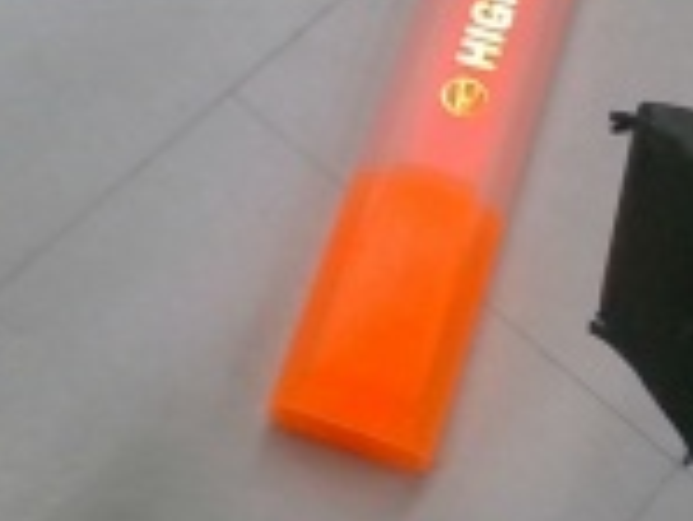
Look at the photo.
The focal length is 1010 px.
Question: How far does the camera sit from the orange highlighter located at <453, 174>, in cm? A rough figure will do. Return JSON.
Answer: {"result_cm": 15}

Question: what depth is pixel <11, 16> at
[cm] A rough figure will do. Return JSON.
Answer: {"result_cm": 18}

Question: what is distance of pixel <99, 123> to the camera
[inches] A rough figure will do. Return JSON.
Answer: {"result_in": 7}

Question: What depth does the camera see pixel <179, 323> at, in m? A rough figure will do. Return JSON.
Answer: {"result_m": 0.16}

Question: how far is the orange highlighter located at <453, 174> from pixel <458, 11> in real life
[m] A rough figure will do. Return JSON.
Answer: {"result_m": 0.03}

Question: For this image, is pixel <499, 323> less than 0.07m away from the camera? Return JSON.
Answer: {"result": false}

